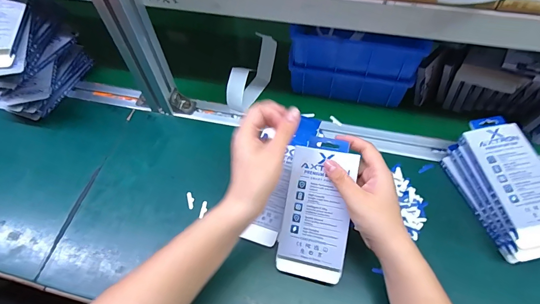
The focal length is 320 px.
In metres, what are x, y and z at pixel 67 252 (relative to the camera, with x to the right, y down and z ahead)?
(-0.273, 0.136, 0.433)

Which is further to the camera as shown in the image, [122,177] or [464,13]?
[122,177]

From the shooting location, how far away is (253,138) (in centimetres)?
35.2

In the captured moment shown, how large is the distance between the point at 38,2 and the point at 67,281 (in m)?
0.43

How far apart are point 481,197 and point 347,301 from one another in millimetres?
222

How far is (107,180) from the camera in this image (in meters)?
0.49

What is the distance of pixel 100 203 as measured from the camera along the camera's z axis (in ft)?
1.55

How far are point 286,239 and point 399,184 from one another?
0.19 meters

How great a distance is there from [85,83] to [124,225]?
0.30 meters

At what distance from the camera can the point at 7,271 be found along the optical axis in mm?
422

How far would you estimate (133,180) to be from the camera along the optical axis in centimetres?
49.1

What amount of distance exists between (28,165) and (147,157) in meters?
0.19

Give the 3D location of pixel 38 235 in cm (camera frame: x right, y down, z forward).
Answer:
(-32.4, 11.6, 44.8)

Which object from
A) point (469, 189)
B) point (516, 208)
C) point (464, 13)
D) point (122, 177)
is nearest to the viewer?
point (464, 13)

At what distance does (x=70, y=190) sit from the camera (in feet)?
1.57

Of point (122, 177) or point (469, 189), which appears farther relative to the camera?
point (122, 177)

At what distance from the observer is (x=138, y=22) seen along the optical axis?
41.6cm

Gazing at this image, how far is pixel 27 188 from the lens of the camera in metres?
0.49

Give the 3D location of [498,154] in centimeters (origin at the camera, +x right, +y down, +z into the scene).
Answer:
(29.7, 0.3, 41.9)

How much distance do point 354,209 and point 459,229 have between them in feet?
0.63

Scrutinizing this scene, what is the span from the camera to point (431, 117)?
1.867 ft

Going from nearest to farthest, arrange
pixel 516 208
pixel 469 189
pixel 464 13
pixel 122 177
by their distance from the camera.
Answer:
pixel 464 13 < pixel 516 208 < pixel 469 189 < pixel 122 177

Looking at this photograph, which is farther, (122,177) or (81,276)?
(122,177)
